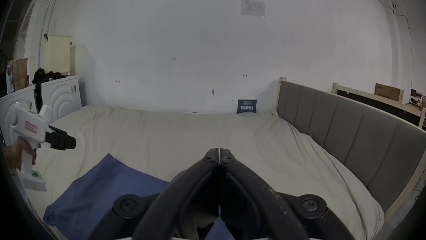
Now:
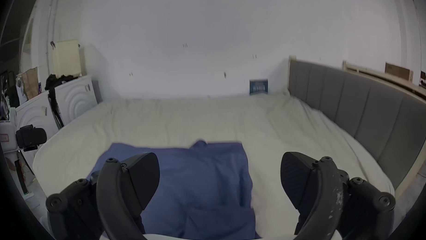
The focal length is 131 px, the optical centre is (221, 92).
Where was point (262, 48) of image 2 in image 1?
[253, 68]
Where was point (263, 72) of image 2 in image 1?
[252, 92]
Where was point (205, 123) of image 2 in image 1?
[188, 142]
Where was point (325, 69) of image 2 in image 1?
[316, 93]
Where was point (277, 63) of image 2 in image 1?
[267, 83]
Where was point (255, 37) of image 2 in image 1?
[247, 56]
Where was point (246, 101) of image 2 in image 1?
[233, 121]
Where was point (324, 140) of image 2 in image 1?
[311, 166]
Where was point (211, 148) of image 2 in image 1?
hidden
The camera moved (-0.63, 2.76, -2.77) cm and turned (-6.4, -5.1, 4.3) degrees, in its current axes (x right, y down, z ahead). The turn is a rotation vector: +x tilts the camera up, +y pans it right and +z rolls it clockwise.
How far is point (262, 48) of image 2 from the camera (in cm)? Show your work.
Match in image 1: (253, 68)
Lens distortion: small
With the camera's turn undone = (253, 68) rotated by (6.4, 5.1, -4.3) degrees = (264, 49)
Disparity in x = 264 - 262 = 2 px, too small to triangulate
Estimated depth ≈ 110.3 cm
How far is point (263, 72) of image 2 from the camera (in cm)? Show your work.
Match in image 1: (252, 92)
Lens distortion: small
With the camera's turn undone = (252, 92) rotated by (6.4, 5.1, -4.3) degrees = (264, 74)
Disparity in y = 74 - 72 = 2 px, too small to triangulate
Estimated depth ≈ 116.5 cm
